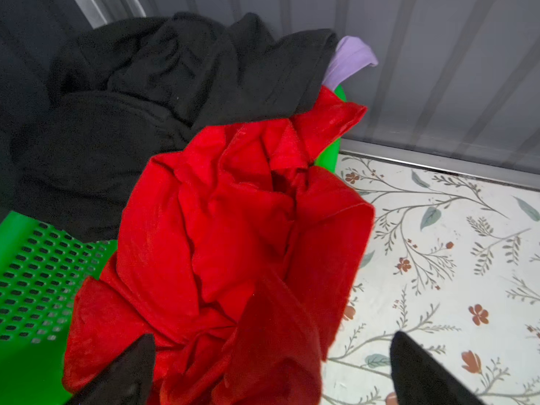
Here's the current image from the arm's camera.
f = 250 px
When the surface at (488, 249) and the crumpled bright red t-shirt at (223, 234) are compared by distance to the camera, the closer is the crumpled bright red t-shirt at (223, 234).
Seen from the camera, the surface at (216, 332) lies at a depth of 21 cm.
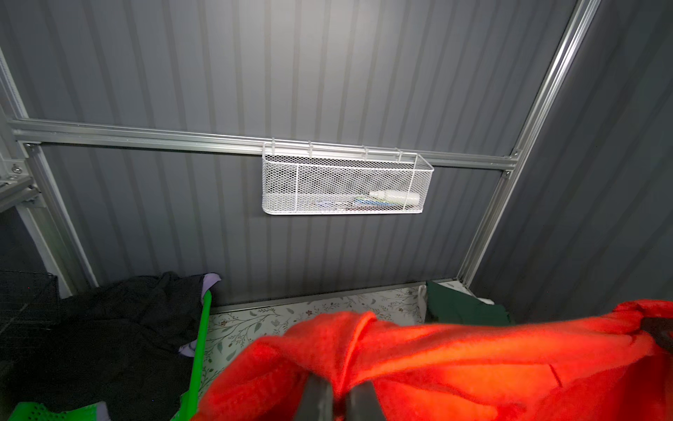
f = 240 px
Seen from the camera, the surface at (173, 34) lies at a depth of 43 cm.
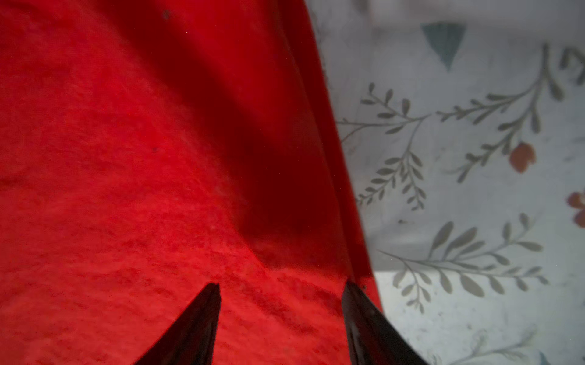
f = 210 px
Seen from the camera, the surface at (461, 123) lies at a depth of 8 cm.
